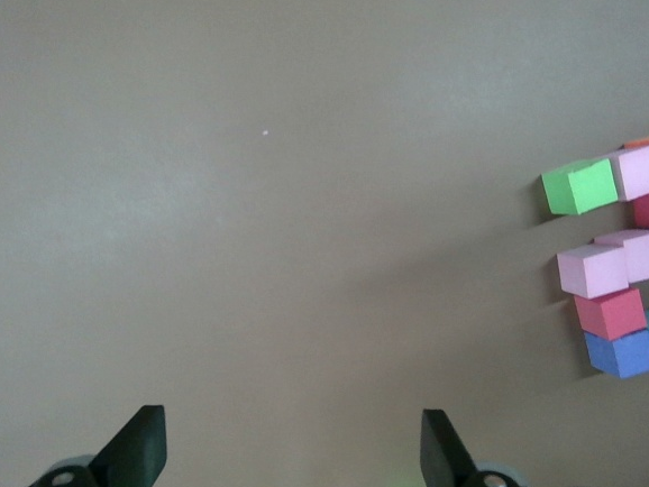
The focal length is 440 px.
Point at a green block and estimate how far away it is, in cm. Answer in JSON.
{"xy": [579, 187], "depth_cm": 57.8}
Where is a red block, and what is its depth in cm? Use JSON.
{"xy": [612, 316], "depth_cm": 61.6}
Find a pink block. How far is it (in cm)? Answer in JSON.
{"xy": [645, 245], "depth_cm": 60.3}
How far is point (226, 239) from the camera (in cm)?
60.4
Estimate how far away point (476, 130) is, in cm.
61.4
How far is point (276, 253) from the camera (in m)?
0.613
